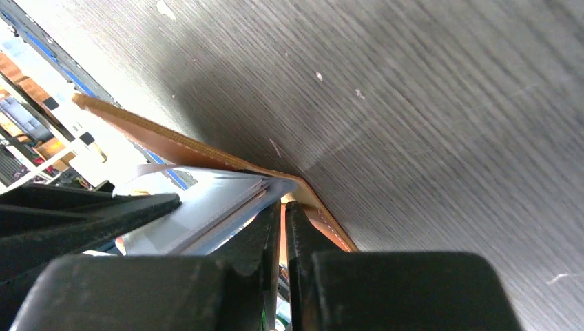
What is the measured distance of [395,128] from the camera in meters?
0.07

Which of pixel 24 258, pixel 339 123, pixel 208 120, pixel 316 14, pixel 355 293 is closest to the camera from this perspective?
pixel 355 293

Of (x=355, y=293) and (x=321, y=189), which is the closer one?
(x=355, y=293)

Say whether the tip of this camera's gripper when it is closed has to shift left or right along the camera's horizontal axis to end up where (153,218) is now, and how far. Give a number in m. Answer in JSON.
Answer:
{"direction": "left", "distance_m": 0.063}

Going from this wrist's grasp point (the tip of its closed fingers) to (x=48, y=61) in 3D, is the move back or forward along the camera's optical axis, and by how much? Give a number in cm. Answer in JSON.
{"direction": "forward", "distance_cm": 19.3}

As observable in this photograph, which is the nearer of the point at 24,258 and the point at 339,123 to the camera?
the point at 339,123

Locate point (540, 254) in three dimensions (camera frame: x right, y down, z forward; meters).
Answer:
(0.060, 0.020, 0.070)

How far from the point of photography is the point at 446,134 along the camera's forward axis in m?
0.07

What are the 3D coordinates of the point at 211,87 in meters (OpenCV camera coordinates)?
(-0.032, -0.034, 0.125)

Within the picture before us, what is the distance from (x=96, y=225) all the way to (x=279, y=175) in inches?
3.26

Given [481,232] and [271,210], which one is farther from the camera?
[271,210]

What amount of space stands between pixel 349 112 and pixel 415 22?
1.19 inches

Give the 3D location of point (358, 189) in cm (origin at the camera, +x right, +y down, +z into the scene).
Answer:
(2.4, 0.7, 10.4)

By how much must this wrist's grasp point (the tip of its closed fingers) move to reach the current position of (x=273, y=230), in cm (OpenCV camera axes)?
(-0.2, 0.3, -4.6)

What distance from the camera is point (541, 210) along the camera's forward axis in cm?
6.2

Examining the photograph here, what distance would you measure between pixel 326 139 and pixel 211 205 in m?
0.07

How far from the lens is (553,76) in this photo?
0.04m

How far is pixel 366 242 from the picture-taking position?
5.15 inches

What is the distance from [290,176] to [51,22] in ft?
0.80

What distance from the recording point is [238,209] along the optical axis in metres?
0.13

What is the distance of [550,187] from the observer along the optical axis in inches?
2.26

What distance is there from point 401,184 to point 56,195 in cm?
16.9

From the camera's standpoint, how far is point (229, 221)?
12.4 cm

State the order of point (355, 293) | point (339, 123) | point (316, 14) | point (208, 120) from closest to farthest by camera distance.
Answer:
point (355, 293) → point (316, 14) → point (339, 123) → point (208, 120)

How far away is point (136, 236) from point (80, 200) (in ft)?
0.14

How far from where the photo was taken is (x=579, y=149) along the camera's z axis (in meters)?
0.05

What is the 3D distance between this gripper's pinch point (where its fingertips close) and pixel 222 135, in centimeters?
4.8
